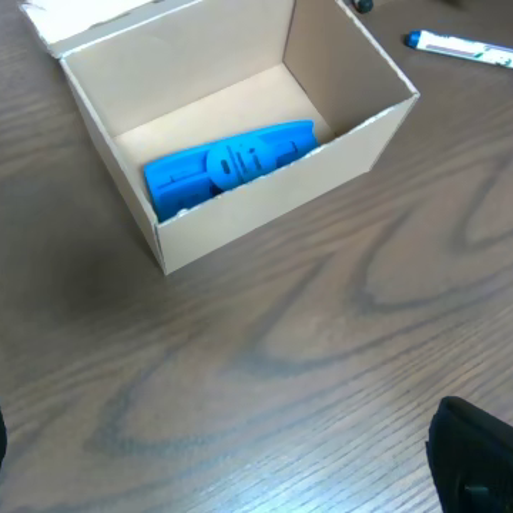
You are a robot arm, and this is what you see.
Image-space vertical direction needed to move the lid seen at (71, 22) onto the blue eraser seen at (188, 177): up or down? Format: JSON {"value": "down"}
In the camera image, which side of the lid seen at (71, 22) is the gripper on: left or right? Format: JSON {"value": "right"}
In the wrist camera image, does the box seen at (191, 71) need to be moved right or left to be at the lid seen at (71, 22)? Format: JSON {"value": "left"}
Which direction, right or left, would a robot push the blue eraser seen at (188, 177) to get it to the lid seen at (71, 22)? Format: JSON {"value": "left"}
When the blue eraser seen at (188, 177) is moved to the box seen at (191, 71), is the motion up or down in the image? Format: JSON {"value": "up"}
